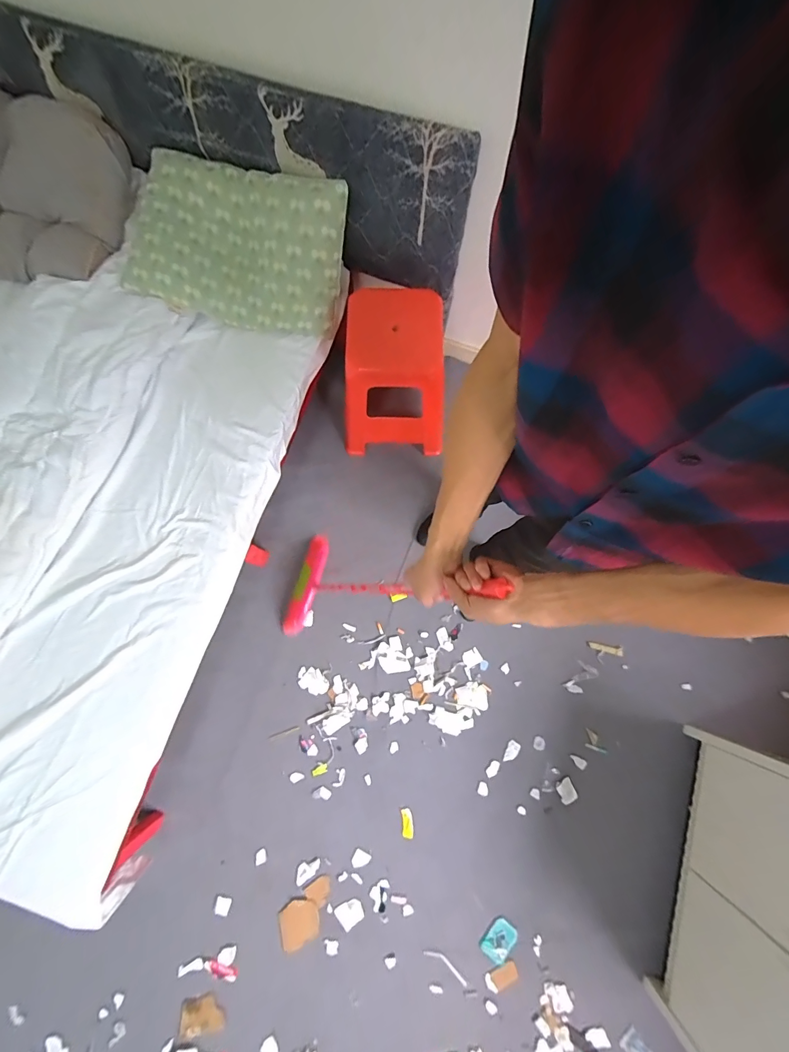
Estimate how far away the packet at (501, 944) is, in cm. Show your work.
Endpoints: (512, 924), (486, 957)
Physical size ≈ 12.7 cm
Apparent size = √((512 − 486)² + (957 − 924)²) = 42 px
Focal length ≈ 390 px
Depth = focal length × physical size ÷ apparent size = 390 × 12.7 ÷ 42 = 117.9 cm
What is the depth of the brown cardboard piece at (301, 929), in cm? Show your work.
Endpoints: (294, 899), (294, 952)
Physical size ≈ 16.4 cm
Apparent size = 952 − 899 = 53 px
Depth = focal length × physical size ÷ apparent size = 390 × 16.4 ÷ 53 = 120.7 cm
